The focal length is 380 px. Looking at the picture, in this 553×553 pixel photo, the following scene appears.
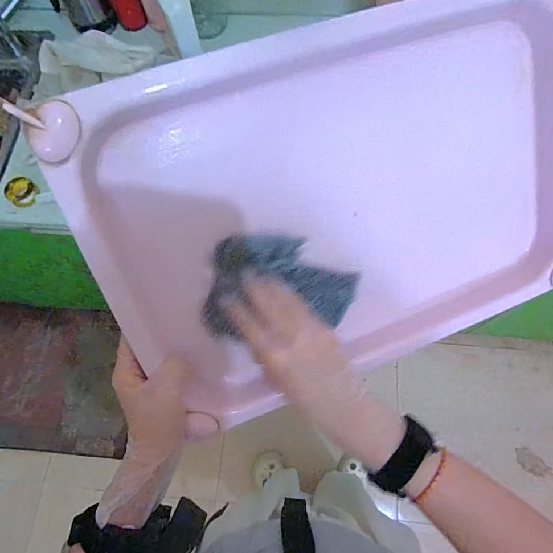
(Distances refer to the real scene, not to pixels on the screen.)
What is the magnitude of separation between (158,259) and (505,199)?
360 millimetres

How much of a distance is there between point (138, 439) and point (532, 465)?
4.547ft

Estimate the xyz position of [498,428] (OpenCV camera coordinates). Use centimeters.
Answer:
(78.6, 54.6, 127.1)

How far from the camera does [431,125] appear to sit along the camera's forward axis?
1.259 feet

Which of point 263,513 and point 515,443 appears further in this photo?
point 515,443

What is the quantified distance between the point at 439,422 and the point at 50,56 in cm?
151.3

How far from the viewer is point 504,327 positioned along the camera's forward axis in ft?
4.50

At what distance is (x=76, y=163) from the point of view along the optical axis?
0.853 feet

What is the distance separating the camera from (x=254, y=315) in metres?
0.32

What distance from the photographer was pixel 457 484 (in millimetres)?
283

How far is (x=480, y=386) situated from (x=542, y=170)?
1.21 m

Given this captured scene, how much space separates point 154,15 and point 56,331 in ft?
3.69

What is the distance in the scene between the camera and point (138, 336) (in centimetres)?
30.4

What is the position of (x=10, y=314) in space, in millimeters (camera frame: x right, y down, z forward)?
(-1010, 155, 1453)

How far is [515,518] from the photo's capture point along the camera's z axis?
0.27 metres

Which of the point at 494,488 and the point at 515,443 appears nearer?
the point at 494,488

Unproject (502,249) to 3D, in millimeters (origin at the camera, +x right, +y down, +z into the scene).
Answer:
(251, -27, 417)

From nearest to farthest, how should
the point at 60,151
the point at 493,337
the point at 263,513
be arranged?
the point at 60,151, the point at 263,513, the point at 493,337

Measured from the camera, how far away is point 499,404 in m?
1.32

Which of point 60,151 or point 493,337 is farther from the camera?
point 493,337

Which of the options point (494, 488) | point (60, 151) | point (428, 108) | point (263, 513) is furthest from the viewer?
point (263, 513)

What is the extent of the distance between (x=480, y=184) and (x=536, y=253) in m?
0.10

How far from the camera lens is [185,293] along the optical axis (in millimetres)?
347
